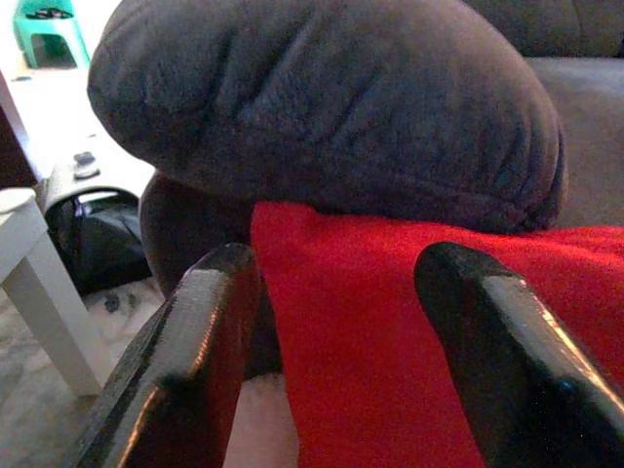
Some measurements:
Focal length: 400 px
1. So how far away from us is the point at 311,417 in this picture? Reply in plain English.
The distance between the lens and the point at 311,417 is 6.2in.
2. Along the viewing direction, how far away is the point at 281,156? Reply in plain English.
Looking through the camera, the point at 281,156 is about 6.5in away.
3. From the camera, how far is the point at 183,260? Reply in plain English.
The point at 183,260 has a depth from the camera of 9.6in.
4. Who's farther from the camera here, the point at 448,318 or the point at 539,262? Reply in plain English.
Given the point at 448,318 and the point at 539,262, the farther one from the lens is the point at 539,262.
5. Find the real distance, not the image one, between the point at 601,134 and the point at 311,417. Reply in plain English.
The estimated distance from the point at 311,417 to the point at 601,134 is 13.9in.
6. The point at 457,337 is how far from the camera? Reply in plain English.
From the viewpoint of this photo, the point at 457,337 is 3.3in away.
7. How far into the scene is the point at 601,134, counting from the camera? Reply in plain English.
In camera coordinates, the point at 601,134 has a depth of 13.6in.
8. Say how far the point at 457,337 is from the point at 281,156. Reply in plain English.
The distance of the point at 457,337 from the point at 281,156 is about 4.2in.
